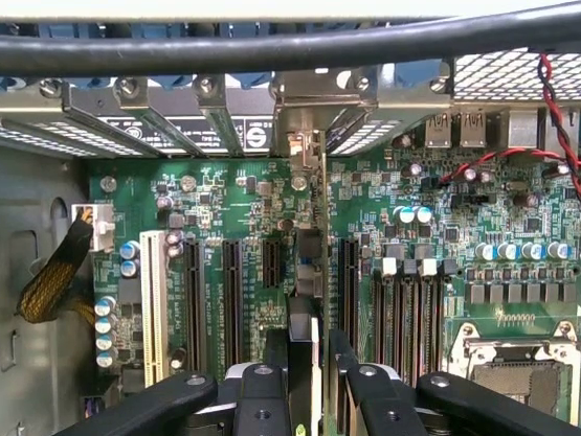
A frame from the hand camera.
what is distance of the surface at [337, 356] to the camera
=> about 12.6 cm
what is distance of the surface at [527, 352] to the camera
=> about 23.1 cm
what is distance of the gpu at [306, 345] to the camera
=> about 13.2 cm
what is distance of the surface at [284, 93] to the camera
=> about 11.0 cm
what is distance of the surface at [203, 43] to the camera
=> about 7.2 cm
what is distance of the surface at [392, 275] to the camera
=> about 21.0 cm
